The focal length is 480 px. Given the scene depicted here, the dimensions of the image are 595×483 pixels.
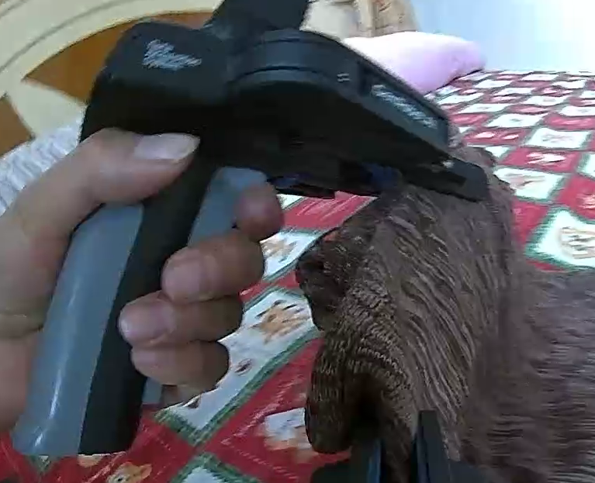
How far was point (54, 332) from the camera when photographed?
0.446 feet

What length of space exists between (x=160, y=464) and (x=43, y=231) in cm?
18.0

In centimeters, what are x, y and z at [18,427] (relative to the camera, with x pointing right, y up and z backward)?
(-9.4, -5.5, -12.7)

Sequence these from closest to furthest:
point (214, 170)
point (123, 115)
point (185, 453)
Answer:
point (123, 115) < point (214, 170) < point (185, 453)

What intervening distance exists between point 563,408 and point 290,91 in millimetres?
200

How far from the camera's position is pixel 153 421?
29.6cm

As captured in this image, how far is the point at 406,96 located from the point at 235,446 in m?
0.213

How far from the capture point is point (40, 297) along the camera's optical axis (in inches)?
5.83

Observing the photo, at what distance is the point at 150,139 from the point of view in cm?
13.8

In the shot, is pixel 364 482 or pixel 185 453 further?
pixel 185 453

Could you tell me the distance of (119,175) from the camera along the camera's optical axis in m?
0.137

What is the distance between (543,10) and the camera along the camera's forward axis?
1620 mm

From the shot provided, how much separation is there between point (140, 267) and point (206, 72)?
0.063m

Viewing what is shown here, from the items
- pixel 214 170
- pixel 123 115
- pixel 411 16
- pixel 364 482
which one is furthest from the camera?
pixel 411 16

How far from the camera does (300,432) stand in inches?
10.05

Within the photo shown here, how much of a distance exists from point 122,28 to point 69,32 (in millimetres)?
143

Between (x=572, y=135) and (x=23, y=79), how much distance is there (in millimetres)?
1086

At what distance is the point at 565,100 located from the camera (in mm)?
783

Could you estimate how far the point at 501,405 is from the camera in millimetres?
220

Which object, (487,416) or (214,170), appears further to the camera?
(487,416)

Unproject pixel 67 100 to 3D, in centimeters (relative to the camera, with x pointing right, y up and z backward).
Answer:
(-54.8, 33.9, -99.6)

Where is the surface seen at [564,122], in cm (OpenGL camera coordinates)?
(40.3, 19.8, -64.3)

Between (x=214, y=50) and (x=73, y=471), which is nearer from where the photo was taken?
(x=214, y=50)
